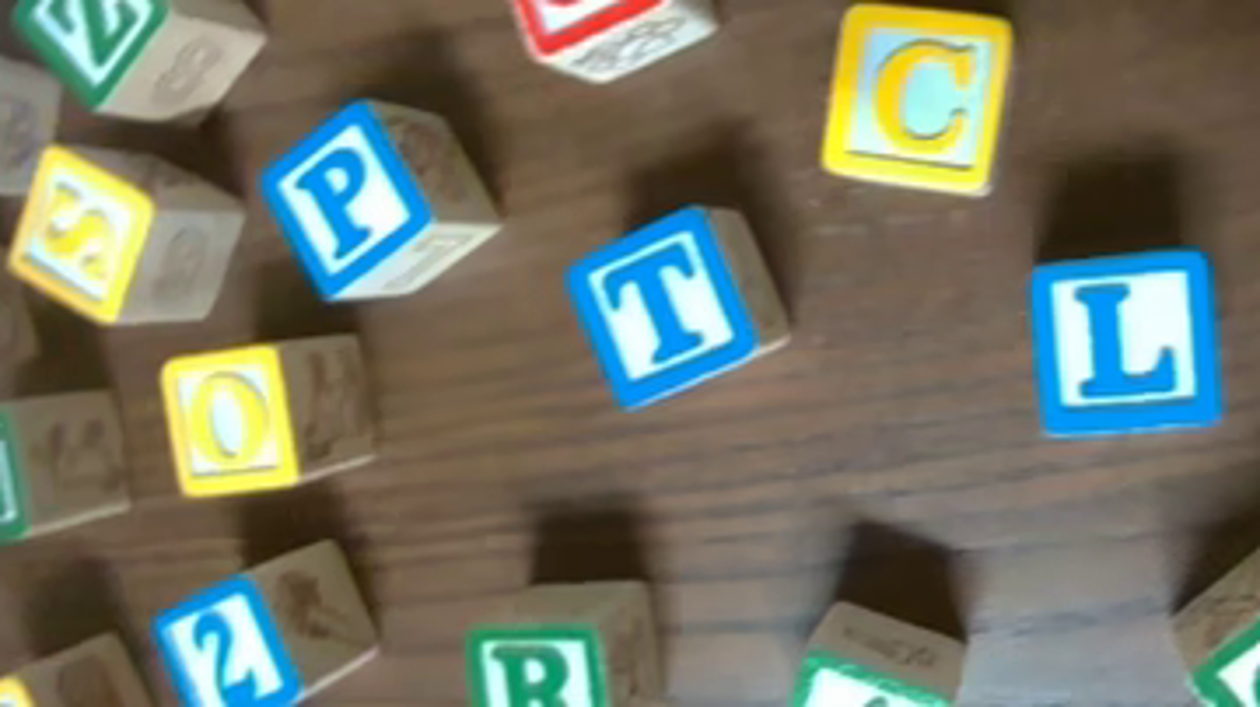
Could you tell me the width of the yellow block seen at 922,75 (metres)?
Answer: 0.030m
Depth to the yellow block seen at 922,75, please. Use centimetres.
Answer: 19.8cm
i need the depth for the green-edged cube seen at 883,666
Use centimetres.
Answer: 21.7cm
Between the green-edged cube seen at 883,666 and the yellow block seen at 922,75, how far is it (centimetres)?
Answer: 11.0cm
